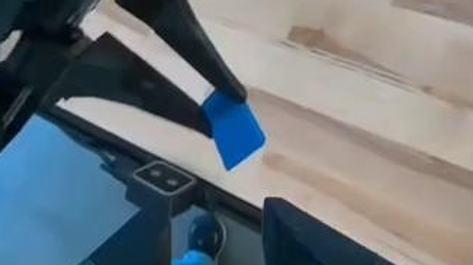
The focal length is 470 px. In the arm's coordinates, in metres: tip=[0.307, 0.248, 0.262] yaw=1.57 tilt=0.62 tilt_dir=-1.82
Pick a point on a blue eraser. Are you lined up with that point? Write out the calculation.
Blue eraser: pixel (237, 133)
Going straight down, the gripper lands at: (415, 98)
Offset right in the image ≈ -0.043 m
Offset up in the image ≈ 0.000 m
Image right, in the arm's axes = (cos(yaw), sin(yaw)) = (cos(1.57), sin(1.57)) = (0.001, 1.000)
Image up, in the arm's axes = (-sin(yaw), cos(yaw)) = (-1.000, 0.001)
Move = offset right · image right + offset up · image up = -0.043 · (0.001, 1.000) + 0.000 · (-1.000, 0.001) = (0.000, -0.043) m
Target = tip + move = (0.307, 0.248) + (0.000, -0.043) = (0.307, 0.205) m
Distance to move = √(0.000² + (-0.043)²) = 0.043 m
Lined up (within 0.02 m)? 0.043 ≥ 0.02, so no
